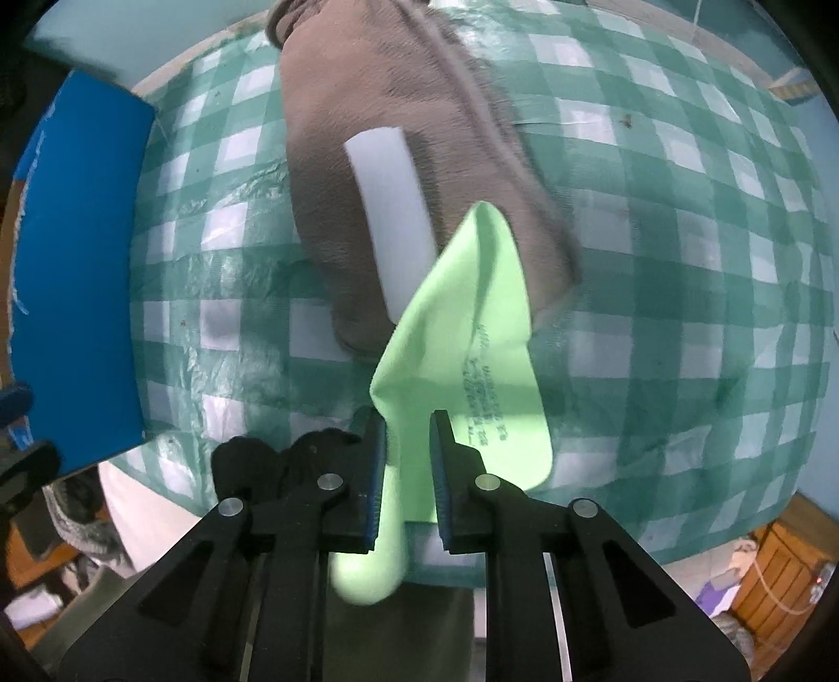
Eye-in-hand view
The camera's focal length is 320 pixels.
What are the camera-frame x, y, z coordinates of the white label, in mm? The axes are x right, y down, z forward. [-5, -40, 95]
